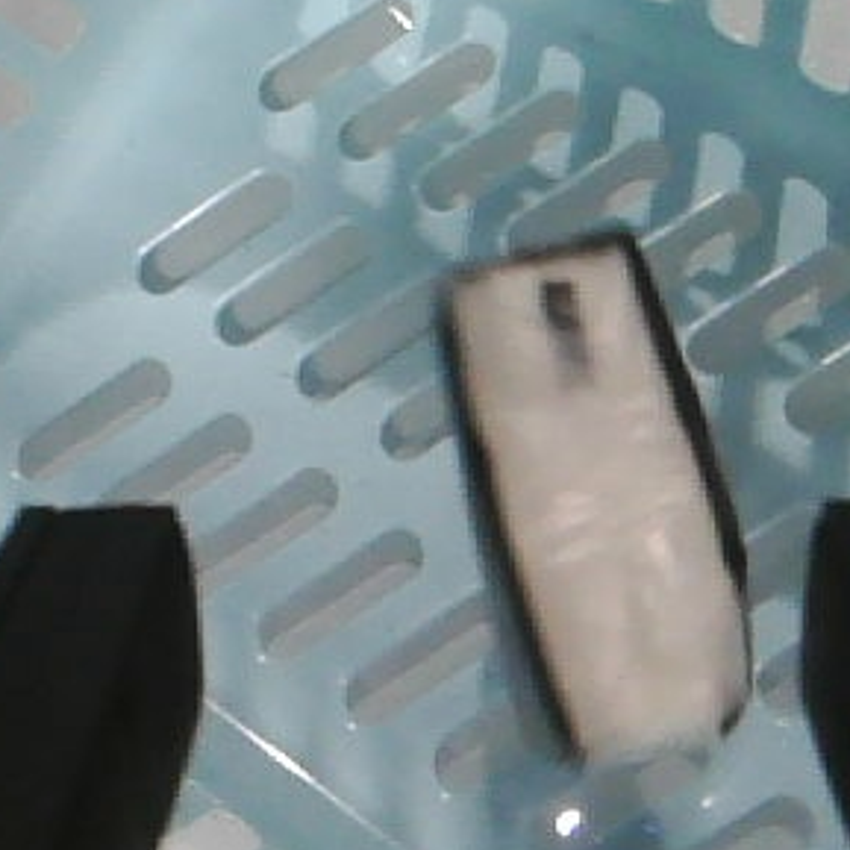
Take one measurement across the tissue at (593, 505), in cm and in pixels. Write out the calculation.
Physical size ~ 3.2 cm
Edge pixels: (474, 533), (720, 476)
Apparent size = sqrt((720 - 474)**2 + (533 - 476)**2) = 253 px
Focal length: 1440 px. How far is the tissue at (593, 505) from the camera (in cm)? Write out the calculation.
Depth = focal length * physical size / apparent size = 1440 * 3.2 / 253 = 18.2 cm
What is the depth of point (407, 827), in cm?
27.8
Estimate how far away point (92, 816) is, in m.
0.085
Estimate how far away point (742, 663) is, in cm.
17.5
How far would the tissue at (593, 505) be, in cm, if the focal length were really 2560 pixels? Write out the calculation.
Depth = focal length * physical size / apparent size = 2560 * 3.2 / 253 = 32.4 cm
